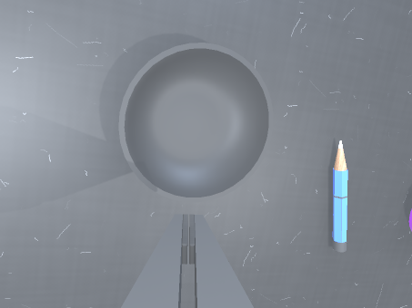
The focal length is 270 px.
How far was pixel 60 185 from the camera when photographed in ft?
0.530

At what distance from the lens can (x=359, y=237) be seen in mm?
251

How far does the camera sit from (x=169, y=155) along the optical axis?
174 mm

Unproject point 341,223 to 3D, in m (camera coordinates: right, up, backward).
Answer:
(0.106, -0.054, -0.227)

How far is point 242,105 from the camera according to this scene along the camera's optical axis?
0.177 metres

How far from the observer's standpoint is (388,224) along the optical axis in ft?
0.850

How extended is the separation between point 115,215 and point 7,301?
84 mm

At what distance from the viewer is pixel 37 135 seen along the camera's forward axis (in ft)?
0.495

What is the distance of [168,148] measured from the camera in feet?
0.570

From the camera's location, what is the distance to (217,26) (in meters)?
0.169

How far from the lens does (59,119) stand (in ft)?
0.501

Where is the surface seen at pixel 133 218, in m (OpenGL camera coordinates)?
(-0.048, -0.043, -0.182)

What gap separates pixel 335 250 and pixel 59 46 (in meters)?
0.251

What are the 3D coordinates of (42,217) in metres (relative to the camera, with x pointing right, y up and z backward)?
(-0.101, -0.039, -0.163)
